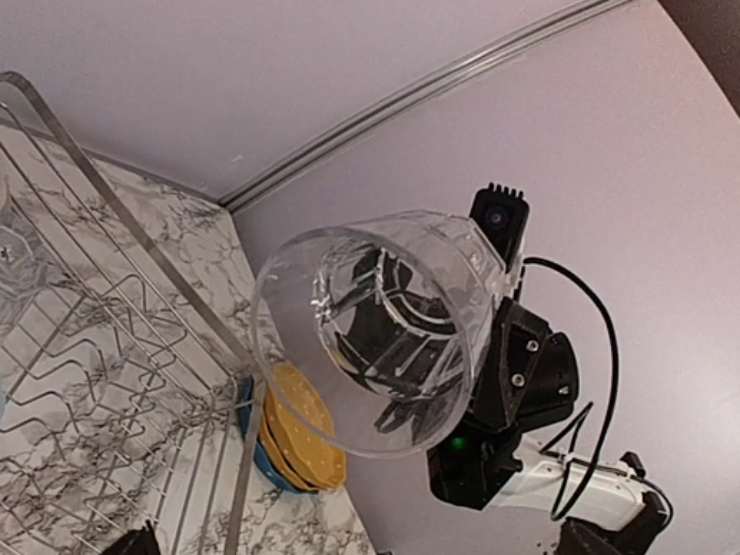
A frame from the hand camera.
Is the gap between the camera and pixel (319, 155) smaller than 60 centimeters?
nope
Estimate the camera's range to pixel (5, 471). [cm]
26.8 centimeters
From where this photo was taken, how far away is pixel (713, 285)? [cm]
68.0 centimeters
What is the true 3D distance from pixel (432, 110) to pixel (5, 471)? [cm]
82.2 centimeters
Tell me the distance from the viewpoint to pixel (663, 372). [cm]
69.1 centimeters
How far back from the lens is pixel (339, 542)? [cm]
65.9 centimeters
